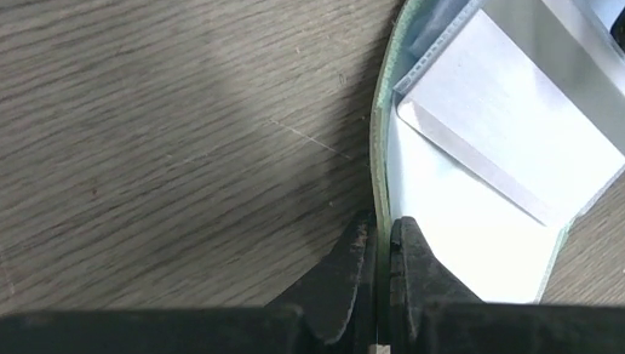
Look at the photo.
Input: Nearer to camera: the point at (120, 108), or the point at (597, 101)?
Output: the point at (120, 108)
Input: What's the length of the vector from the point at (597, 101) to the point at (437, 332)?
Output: 148 mm
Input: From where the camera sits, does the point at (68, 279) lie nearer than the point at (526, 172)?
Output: yes
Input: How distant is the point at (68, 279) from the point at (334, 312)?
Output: 78 mm
